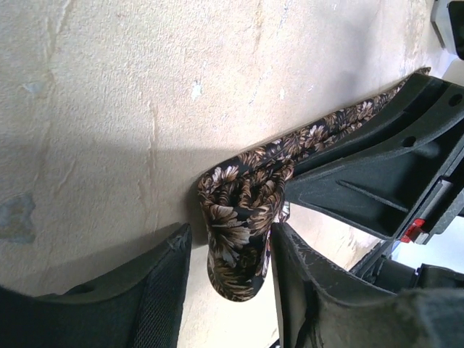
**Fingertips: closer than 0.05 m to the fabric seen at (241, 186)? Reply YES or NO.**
YES

